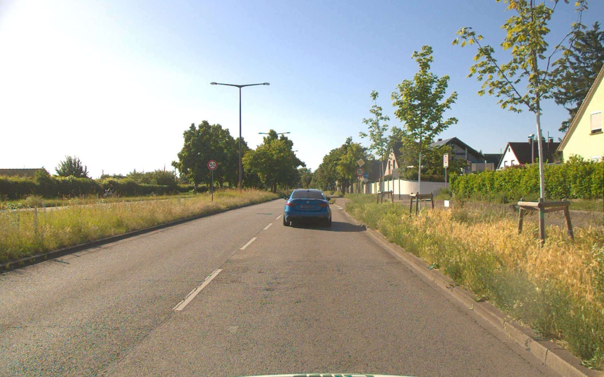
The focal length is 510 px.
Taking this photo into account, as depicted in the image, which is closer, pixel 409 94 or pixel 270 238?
pixel 270 238

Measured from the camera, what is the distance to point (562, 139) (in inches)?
1320

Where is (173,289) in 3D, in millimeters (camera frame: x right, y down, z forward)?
(-1981, 1475, 7526)

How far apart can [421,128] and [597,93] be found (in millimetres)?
19218

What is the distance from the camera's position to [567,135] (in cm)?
3329

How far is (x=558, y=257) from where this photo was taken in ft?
21.0

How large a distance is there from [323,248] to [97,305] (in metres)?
6.94

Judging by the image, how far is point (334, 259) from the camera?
36.0ft

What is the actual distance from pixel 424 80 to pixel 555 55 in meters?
8.46

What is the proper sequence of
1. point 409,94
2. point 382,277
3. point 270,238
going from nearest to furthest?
point 382,277 → point 270,238 → point 409,94

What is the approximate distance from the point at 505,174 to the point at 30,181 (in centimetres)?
4605

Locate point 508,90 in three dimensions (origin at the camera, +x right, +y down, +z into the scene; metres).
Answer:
(3.58, -1.61, 9.05)

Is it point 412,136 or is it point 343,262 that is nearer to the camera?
point 343,262

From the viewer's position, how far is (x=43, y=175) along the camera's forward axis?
5484 centimetres

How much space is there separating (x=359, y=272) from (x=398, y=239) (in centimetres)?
359

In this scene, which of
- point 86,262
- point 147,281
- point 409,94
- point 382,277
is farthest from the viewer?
point 409,94

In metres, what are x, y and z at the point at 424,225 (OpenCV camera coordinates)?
(3.04, 0.98, 13.12)

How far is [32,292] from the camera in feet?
23.6

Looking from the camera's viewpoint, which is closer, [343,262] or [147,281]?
[147,281]

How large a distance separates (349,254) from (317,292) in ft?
14.1

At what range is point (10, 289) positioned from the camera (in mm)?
7386

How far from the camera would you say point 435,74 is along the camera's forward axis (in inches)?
669

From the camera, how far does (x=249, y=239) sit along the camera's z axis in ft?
48.5
